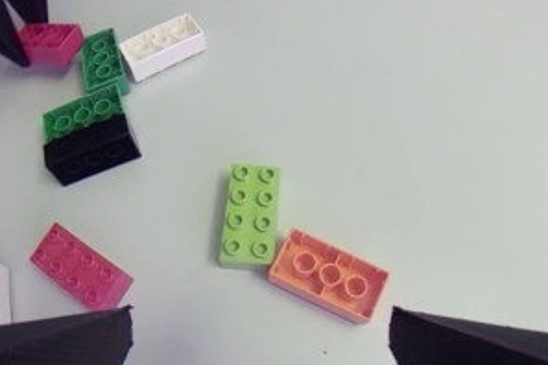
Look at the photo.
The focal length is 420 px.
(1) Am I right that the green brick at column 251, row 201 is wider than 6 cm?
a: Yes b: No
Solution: b
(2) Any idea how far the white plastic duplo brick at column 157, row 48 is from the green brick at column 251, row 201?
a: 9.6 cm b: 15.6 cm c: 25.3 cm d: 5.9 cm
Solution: b
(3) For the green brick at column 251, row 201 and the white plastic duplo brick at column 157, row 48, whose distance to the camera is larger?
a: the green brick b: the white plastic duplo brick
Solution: b
